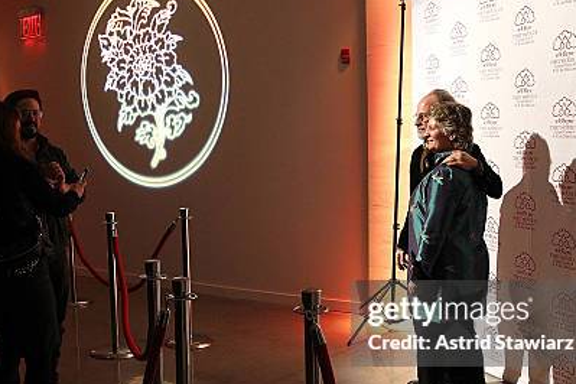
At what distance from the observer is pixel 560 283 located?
3832 millimetres

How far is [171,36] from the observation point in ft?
22.9

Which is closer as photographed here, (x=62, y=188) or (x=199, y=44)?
(x=62, y=188)

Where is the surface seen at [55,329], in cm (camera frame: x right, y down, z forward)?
(-95, 56, 322)

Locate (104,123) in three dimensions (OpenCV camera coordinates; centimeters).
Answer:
(-177, -66, 768)

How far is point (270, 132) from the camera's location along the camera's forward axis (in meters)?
6.39

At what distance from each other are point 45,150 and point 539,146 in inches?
97.7

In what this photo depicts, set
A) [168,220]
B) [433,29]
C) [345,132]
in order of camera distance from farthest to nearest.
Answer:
[168,220] → [345,132] → [433,29]

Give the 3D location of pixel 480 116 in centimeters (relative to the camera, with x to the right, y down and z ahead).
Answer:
(105, -42, 442)

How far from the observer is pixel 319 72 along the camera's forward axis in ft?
19.8

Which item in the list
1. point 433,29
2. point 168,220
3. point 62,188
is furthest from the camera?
point 168,220

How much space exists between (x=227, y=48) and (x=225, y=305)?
83.3 inches

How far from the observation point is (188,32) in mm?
6879

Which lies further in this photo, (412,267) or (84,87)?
(84,87)

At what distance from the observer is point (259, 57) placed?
21.0 feet

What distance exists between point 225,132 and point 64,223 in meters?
2.79

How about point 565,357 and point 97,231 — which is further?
point 97,231

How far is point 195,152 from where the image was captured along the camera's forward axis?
6.92m

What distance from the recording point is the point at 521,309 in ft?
13.5

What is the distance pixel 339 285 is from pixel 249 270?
94 cm

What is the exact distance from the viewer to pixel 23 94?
3896mm

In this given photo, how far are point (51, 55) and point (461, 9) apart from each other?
16.4 feet

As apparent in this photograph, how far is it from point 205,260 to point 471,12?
11.2 ft
